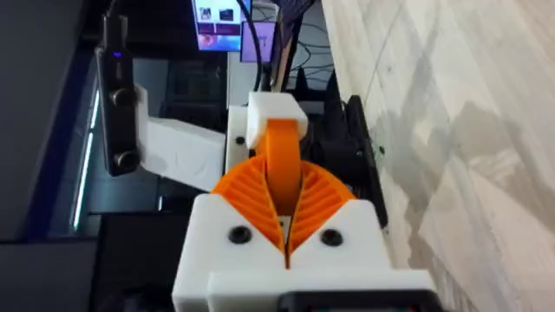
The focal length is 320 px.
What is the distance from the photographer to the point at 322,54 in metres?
2.842

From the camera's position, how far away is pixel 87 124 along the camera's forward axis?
2.434 m

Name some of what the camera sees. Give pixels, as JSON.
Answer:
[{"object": "holder", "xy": [277, 117]}]

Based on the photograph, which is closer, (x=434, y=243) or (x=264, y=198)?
(x=264, y=198)

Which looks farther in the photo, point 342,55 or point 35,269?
point 35,269

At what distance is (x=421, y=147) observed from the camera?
12.92 inches

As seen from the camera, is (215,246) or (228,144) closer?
(215,246)

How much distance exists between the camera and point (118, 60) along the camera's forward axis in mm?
286

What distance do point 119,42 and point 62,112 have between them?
2.326m

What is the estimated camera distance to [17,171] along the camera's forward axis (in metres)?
1.823

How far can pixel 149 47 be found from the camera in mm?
2815

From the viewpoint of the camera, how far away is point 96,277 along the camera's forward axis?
3.950 feet

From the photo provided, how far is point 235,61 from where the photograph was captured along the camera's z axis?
2.740 m

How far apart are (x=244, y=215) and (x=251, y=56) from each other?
2.139 metres

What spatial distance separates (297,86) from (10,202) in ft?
5.714

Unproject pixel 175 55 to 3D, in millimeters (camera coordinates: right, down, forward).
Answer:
(-952, -875, 2864)

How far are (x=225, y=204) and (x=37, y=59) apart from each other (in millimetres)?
2699

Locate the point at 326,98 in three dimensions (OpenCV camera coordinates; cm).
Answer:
(28.5, -33.5, 198.9)
